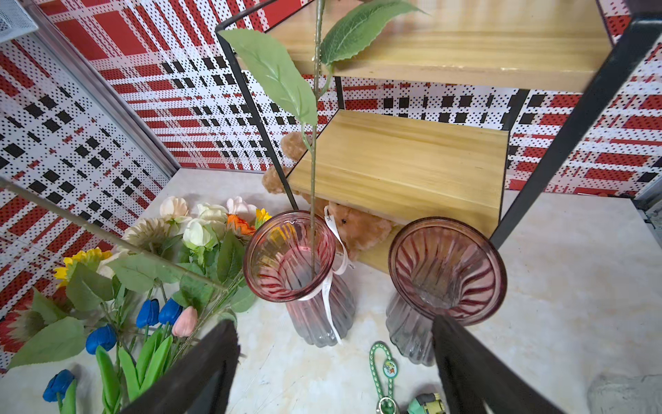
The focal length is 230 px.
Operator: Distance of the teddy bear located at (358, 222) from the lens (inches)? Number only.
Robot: 15.3
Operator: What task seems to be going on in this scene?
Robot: Flowers are being arranged by placing their stems into a vase.
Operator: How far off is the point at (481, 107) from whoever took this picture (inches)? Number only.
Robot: 17.1
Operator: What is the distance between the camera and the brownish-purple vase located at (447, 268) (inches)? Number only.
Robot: 9.7
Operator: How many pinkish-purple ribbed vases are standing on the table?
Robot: Two
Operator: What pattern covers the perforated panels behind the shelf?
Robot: Red, black and white plaid
